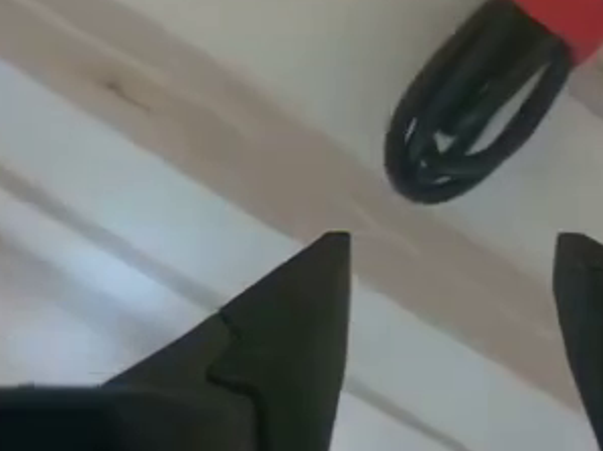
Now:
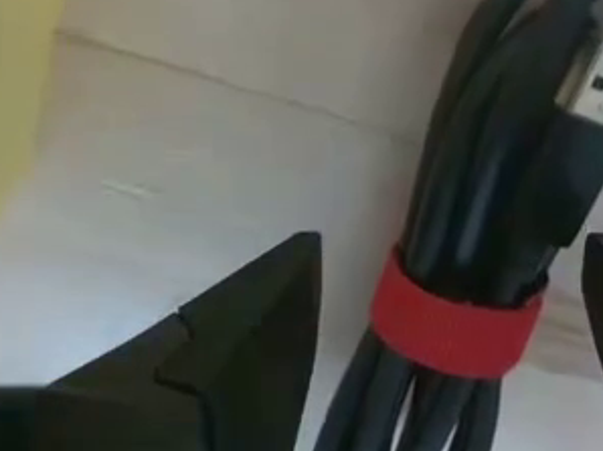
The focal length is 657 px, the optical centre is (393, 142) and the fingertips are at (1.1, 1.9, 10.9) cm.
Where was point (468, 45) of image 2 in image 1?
out of view
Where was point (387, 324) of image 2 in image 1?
out of view
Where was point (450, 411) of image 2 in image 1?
[534, 59]
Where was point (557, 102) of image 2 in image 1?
out of view
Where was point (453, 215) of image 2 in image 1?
out of view
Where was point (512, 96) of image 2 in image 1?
out of view
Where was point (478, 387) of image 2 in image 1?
[559, 58]
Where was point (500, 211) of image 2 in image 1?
out of view
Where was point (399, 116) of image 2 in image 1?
out of view
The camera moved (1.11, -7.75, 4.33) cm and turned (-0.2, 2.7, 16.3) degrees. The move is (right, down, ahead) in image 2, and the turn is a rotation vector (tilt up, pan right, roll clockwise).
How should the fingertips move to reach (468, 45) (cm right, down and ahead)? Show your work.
Same point in image 1: out of view, so can't triangulate
Depth ≈ 11.1 cm
Right of the camera = (x - centre x) × depth / focal length = (468 - 393) × 11.1 / 657 = 1.3 cm
Down from the camera = (y - centre y) × depth / focal length = (45 - 142) × 11.1 / 657 = -1.6 cm
From the fingertips = (right, down, depth) - fingertips = (1.3, -1.6, 11.1) - (1.1, 1.9, 10.9) = (0.2, -3.5, 0.2) cm
Between the fingers? no
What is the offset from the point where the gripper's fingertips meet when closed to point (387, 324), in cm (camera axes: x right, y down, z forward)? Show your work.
Same point in image 1: out of view, so can't triangulate
Depth ≈ 11.5 cm
Right of the camera = (x - centre x) × depth / focal length = (387 - 393) × 11.5 / 657 = -0.1 cm
Down from the camera = (y - centre y) × depth / focal length = (324 - 142) × 11.5 / 657 = 3.2 cm
From the fingertips = (right, down, depth) - fingertips = (-0.1, 3.2, 11.5) - (1.1, 1.9, 10.9) = (-1.2, 1.3, 0.6) cm
Between the fingers? maybe
